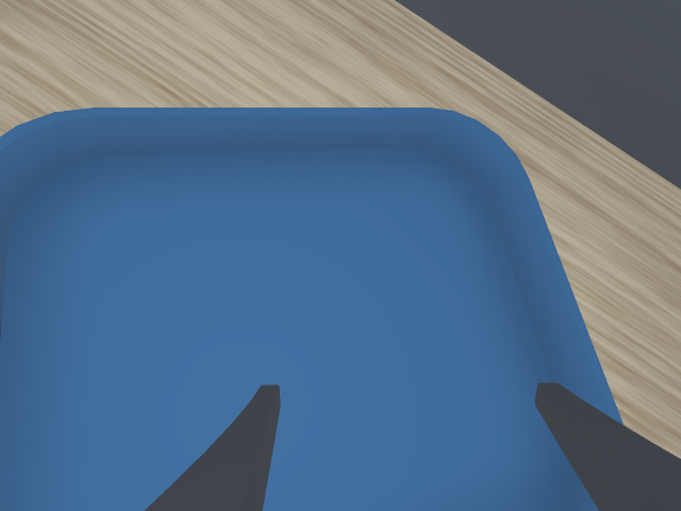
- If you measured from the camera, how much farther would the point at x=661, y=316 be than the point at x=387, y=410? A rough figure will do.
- 67 millimeters
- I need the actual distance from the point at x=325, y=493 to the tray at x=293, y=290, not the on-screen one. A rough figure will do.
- 102 millimeters
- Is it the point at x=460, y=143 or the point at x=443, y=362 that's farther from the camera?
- the point at x=460, y=143
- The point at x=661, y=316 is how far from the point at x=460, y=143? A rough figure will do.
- 188 millimeters
